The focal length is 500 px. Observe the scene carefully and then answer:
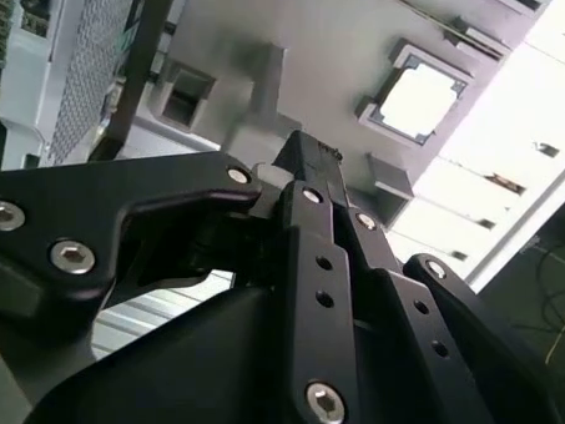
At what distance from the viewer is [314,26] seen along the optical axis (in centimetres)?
33.2

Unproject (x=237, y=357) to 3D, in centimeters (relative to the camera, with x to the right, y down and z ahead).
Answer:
(-0.7, 2.2, 7.6)

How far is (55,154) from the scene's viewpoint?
9.83 inches

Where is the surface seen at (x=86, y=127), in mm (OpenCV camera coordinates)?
(-121, -52, 299)

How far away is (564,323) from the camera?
1629 mm

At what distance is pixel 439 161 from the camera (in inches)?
15.62

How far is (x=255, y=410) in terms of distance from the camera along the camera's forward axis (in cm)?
6.9

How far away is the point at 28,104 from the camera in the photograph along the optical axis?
0.638 ft

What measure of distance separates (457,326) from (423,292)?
14 mm

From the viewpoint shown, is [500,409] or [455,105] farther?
[455,105]

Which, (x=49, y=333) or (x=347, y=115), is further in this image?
(x=347, y=115)

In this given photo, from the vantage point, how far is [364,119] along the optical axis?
0.358m

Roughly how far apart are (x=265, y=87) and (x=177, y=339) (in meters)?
0.219

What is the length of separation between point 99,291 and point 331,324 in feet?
0.118

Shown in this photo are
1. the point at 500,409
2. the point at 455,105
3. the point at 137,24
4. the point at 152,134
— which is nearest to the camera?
the point at 500,409

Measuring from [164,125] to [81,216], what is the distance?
0.318 meters

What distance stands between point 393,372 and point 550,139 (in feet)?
1.189

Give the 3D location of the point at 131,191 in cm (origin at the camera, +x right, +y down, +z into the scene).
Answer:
(-2.8, -0.4, 9.2)

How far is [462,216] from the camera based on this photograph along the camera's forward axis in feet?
1.405

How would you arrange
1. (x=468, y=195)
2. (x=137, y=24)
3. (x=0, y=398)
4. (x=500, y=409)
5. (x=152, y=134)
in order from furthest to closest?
(x=468, y=195), (x=152, y=134), (x=137, y=24), (x=500, y=409), (x=0, y=398)

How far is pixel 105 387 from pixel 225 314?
2.5 cm

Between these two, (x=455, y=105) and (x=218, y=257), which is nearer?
(x=218, y=257)

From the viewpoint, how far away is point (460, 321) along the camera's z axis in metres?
0.110
